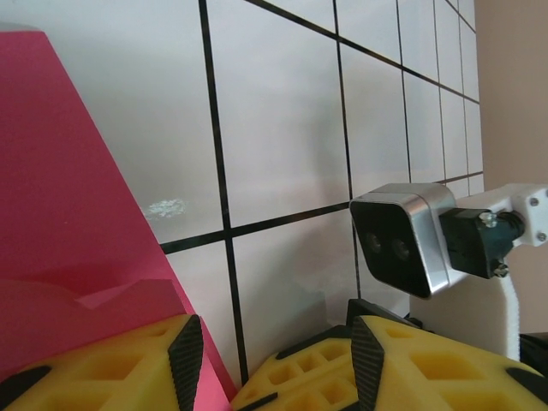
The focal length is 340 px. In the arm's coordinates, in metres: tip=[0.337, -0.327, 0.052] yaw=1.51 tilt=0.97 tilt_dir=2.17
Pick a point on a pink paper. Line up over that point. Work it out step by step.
Pink paper: pixel (79, 241)
Spot straight below the gripper: (188, 308)
Error right in the picture ≈ -0.040 m
Error up in the picture ≈ 0.025 m
Picture right, in the arm's axes = (cos(yaw), sin(yaw)) = (cos(1.51), sin(1.51)) = (0.061, 0.998)
Picture up, in the arm's axes = (-sin(yaw), cos(yaw)) = (-0.998, 0.061)
Move = error right × picture right + error up × picture up = -0.040 × (0.061, 0.998) + 0.025 × (-0.998, 0.061) = (-0.027, -0.038) m
Target = tip + move = (0.337, -0.327) + (-0.027, -0.038) = (0.310, -0.365) m
Length of the move = √((-0.027)² + (-0.038)²) = 0.047 m
Lined up before moving (within 0.02 m)? 0.047 ≥ 0.02, so no
